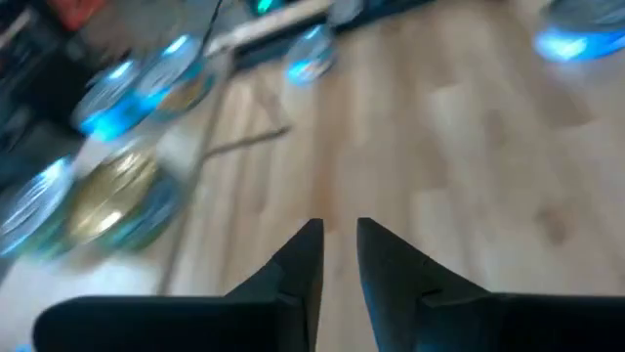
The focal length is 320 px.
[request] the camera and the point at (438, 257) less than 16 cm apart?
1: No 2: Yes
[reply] 1
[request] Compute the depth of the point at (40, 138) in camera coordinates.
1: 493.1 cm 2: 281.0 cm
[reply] 2
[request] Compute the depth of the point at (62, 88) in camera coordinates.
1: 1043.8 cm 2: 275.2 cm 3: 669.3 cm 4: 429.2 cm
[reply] 2
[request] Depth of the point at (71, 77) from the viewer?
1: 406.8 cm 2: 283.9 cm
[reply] 2
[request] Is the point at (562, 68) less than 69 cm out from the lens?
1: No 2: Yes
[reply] 2
